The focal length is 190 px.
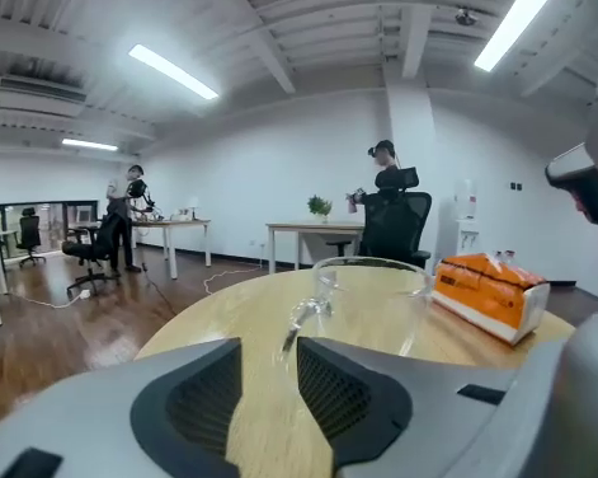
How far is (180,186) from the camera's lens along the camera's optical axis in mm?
3399

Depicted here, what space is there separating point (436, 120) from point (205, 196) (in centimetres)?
383.1

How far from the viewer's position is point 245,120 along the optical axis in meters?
2.788

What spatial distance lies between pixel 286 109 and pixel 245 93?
80.2 centimetres

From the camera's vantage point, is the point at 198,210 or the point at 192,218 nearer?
the point at 192,218

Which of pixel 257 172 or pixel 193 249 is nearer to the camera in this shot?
pixel 257 172

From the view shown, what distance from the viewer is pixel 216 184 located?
3139 mm

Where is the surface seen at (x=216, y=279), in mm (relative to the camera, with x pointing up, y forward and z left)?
(-534, 2341, 1077)

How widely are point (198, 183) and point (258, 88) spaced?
200.4 cm

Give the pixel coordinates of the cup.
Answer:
(358, 295)

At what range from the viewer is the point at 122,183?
1.988m

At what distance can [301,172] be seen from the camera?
8.816ft

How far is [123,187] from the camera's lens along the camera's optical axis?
1.982 meters

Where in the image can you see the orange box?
[490, 290]

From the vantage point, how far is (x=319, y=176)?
2.625 metres

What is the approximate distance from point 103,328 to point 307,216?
2646 mm

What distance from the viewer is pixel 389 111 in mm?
2208

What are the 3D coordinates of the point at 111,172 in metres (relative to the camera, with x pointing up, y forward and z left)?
(1.826, 3.540, 4.965)

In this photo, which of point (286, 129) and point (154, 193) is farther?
point (154, 193)
